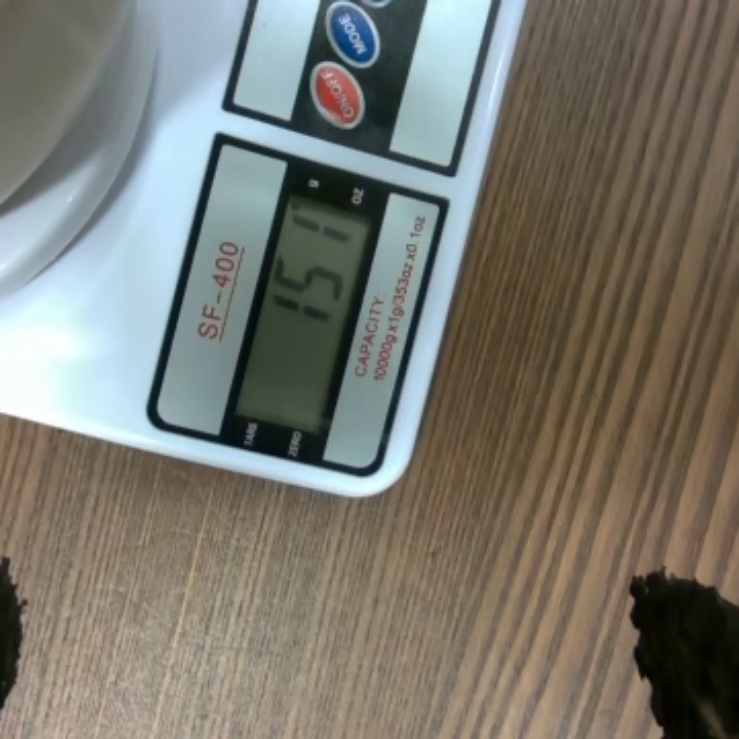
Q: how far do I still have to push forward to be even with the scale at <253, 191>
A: That'd be 8.2 cm.
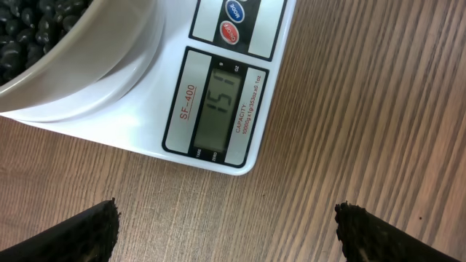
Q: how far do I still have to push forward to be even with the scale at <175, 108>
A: That'd be 7.1 cm.
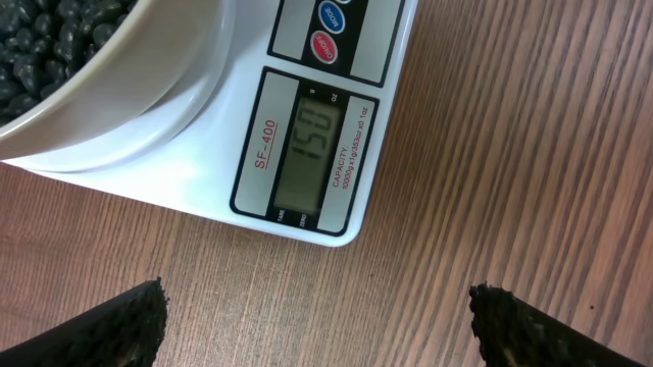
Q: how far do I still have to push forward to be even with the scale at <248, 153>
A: That'd be 7.1 cm.
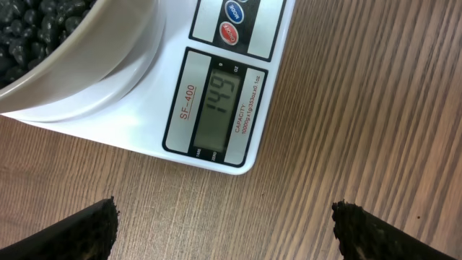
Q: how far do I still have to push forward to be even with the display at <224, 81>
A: That'd be 8.1 cm.
